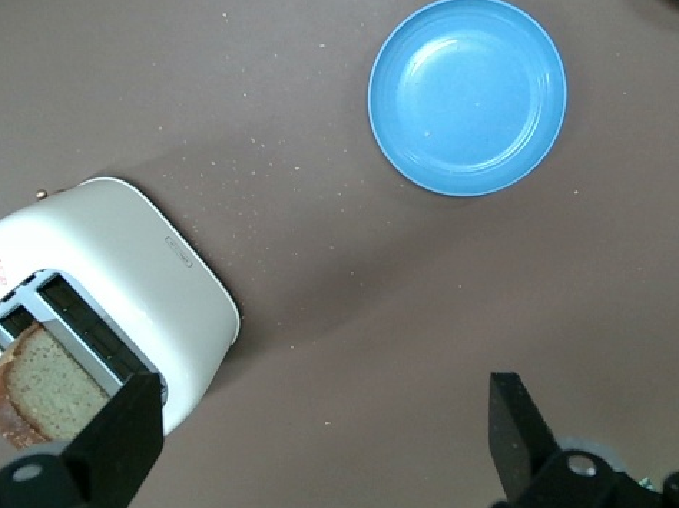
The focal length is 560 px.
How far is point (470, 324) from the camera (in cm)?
61.4
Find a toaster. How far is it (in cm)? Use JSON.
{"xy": [89, 262], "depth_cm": 43.7}
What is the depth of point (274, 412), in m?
0.63
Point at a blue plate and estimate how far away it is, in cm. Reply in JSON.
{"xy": [467, 76], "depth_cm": 56.1}
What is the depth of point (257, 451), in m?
0.64
